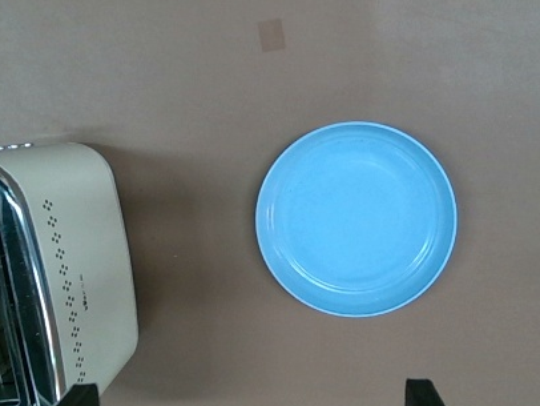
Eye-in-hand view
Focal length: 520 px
I'm about to grab the blue plate. How wide is it?
Answer:
~7.9 in
hey which is further back, the blue plate or the toaster
Answer:
the blue plate
